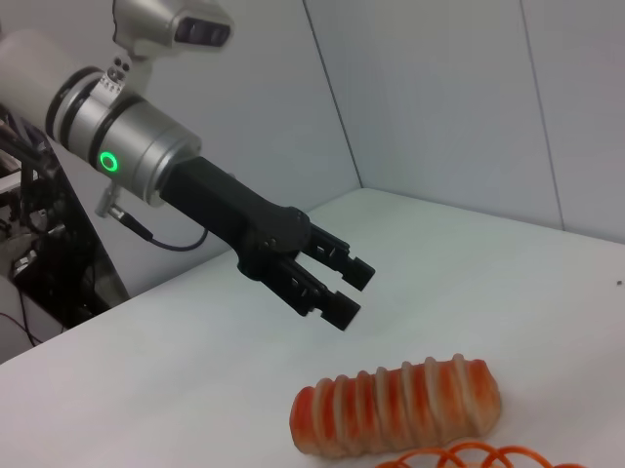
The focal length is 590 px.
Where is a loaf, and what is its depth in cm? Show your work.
Location: (431, 404)
Opposite edges: (290, 428), (497, 390)
Span in the image = √((497 − 290)² + (428 − 390)²) = 210 px
Real span ≈ 14.4 cm
Distance from the camera = focal length × real span / span in the image = 590 × 14.4 / 210 = 40.5 cm
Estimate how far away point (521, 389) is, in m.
0.42
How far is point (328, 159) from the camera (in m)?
0.95
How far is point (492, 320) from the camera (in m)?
0.51
